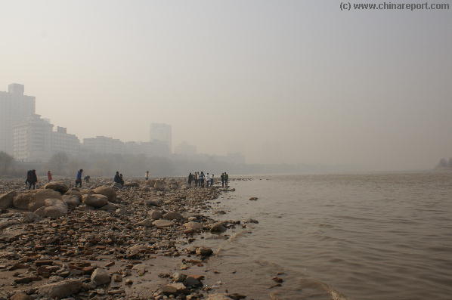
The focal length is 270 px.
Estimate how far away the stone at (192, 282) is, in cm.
602.0
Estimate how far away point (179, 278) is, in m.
6.051
